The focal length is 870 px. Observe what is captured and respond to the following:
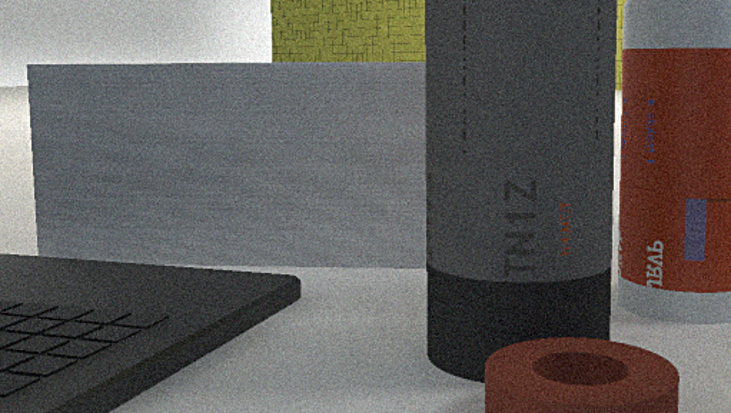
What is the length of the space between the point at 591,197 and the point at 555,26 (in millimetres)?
66

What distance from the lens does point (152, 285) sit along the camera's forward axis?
1.450ft

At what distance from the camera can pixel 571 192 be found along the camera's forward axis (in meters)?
0.315

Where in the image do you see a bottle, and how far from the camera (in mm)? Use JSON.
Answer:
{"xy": [693, 113], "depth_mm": 377}

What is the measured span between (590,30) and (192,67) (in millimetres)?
275

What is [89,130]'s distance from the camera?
53.1cm

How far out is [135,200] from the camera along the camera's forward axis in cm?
53.3

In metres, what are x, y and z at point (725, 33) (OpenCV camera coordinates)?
(0.160, -0.077, 0.369)

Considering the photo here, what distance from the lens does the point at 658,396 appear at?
26.3cm

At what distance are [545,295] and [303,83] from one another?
9.28 inches

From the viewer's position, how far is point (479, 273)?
32.4 centimetres

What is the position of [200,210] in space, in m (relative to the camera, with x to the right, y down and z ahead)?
(-0.097, 0.002, 0.528)

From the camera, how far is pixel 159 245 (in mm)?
535

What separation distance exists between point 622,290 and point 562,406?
17.5cm

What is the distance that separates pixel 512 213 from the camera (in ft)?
1.034
